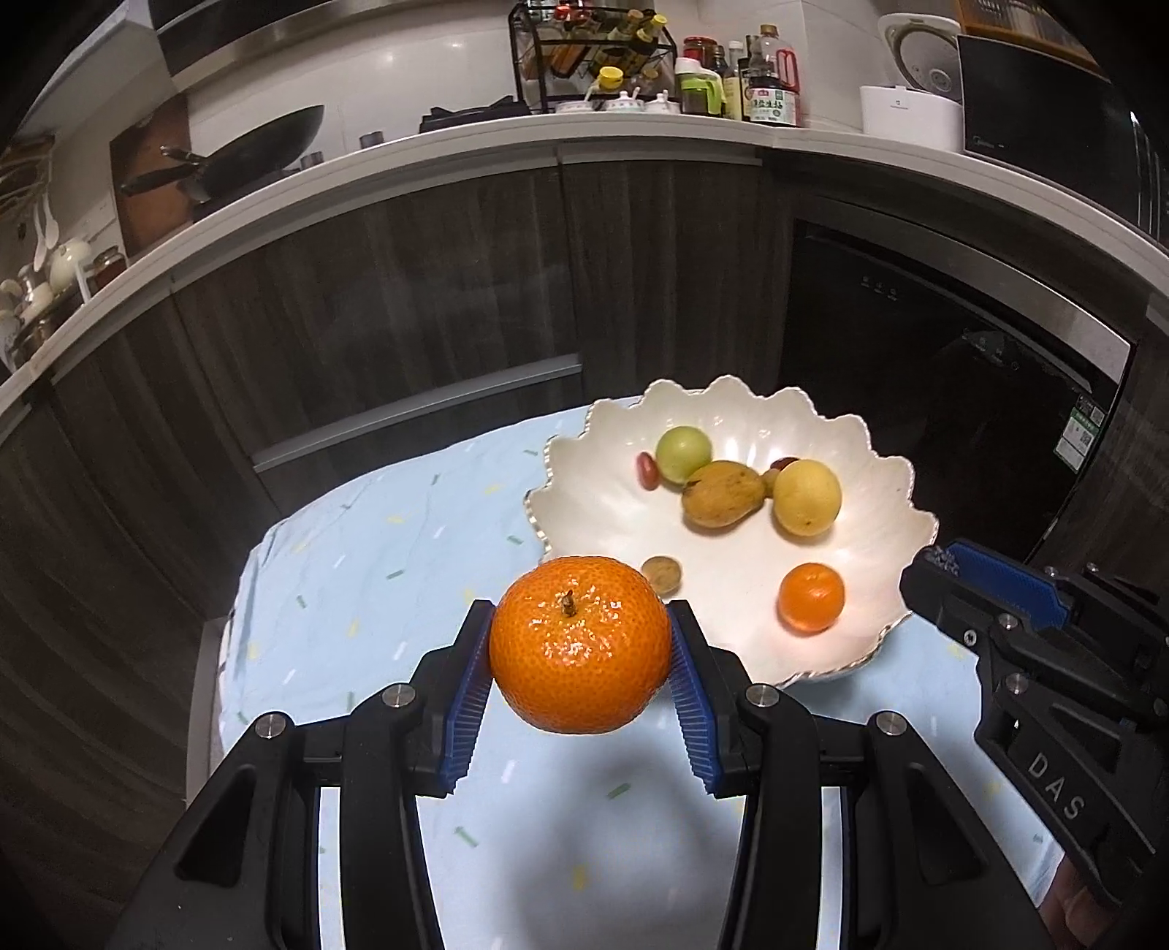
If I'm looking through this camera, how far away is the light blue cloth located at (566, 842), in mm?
The light blue cloth located at (566, 842) appears at a camera distance of 191 mm.
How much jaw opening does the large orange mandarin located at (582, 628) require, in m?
The true width of the large orange mandarin located at (582, 628) is 0.043 m.
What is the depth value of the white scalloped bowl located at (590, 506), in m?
In camera coordinates, the white scalloped bowl located at (590, 506) has a depth of 0.347 m.
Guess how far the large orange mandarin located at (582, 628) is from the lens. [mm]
The large orange mandarin located at (582, 628) appears at a camera distance of 95 mm.
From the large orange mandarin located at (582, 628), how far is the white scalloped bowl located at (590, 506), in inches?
Straight-line distance, the large orange mandarin located at (582, 628) to the white scalloped bowl located at (590, 506): 10.0 in.
